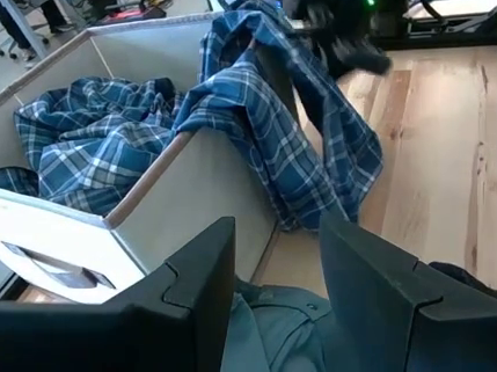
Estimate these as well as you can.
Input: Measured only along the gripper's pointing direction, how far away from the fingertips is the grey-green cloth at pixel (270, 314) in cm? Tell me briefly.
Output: Looks like 13.2 centimetres.
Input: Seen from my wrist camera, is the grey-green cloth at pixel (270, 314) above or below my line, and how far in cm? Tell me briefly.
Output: 14.6 centimetres down relative to the gripper axis.
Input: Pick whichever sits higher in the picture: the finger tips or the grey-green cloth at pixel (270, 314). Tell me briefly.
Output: The finger tips are higher in the picture.
